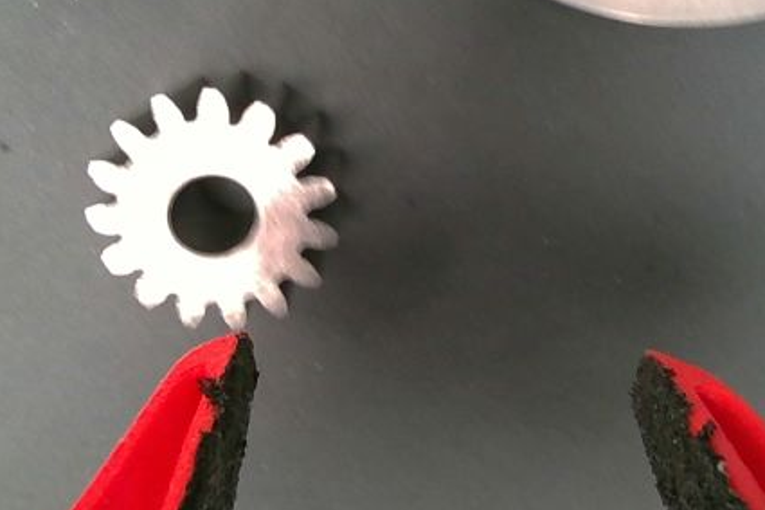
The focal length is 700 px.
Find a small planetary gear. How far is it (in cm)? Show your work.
Location: (202, 148)
Edge pixels: (89, 208), (317, 208)
Apparent span = 317 - 89 = 228 px
Actual span ~ 3.8 cm
Depth = focal length * actual span / apparent span = 700 * 3.8 / 228 = 11.7 cm
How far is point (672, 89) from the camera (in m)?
0.134
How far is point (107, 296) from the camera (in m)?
0.143
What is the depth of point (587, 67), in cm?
13.3
